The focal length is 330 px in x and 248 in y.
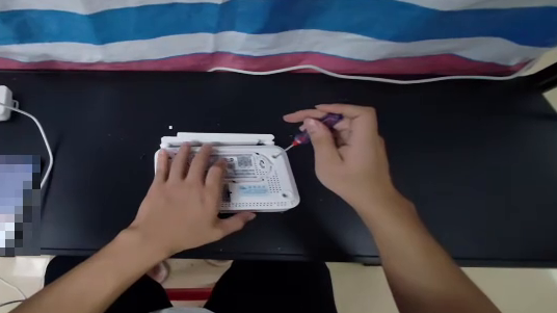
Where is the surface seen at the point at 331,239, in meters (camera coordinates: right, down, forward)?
(0.061, 0.145, 0.503)

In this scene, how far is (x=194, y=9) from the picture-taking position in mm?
416

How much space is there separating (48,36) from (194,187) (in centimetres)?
36.1

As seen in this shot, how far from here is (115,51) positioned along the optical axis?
1.488 feet

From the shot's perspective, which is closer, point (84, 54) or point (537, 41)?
point (84, 54)

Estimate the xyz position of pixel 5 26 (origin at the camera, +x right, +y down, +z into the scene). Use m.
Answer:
(-0.358, -0.235, 0.346)

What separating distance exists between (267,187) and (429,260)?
0.178m

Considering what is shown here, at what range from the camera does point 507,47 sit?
61.9cm

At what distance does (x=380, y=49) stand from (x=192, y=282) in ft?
3.140

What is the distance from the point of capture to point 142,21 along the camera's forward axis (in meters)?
0.409

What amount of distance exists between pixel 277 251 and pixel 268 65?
1.298 feet

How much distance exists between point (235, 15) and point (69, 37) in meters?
0.242

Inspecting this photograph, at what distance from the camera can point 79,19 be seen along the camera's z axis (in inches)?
14.39

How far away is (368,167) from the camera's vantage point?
375 mm

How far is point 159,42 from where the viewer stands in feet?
1.544

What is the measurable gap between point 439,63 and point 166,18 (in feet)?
1.523

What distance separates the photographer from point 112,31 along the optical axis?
1.342 feet

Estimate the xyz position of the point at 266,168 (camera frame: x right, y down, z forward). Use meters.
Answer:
(-0.019, 0.021, 0.467)

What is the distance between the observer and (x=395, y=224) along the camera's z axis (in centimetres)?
38.9
